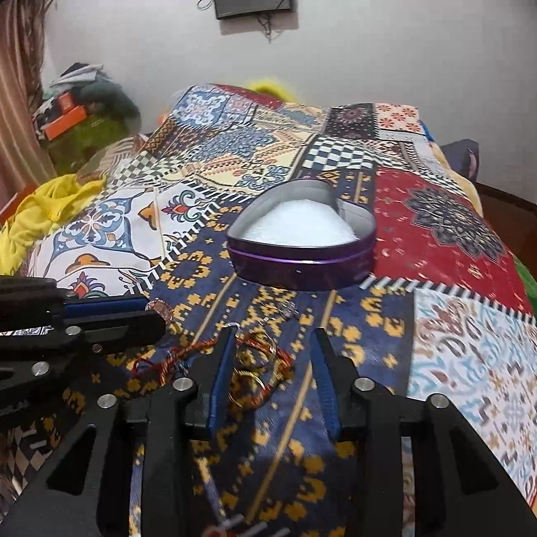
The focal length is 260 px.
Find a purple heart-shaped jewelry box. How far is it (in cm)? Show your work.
Position in the image: (288, 267)
Endpoints: (228, 231), (375, 238)
Span in the image = √((375 − 228)² + (238 − 231)²) = 147 px
Real span ≈ 9.6 cm
Depth = focal length × real span ÷ span in the image = 260 × 9.6 ÷ 147 = 17.0 cm
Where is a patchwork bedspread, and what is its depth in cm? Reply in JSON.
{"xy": [446, 319], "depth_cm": 12.2}
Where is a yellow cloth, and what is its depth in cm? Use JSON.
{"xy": [60, 198], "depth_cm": 49.8}
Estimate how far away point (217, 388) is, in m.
0.079
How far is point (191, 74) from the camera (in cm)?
111.7
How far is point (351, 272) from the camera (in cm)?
15.5
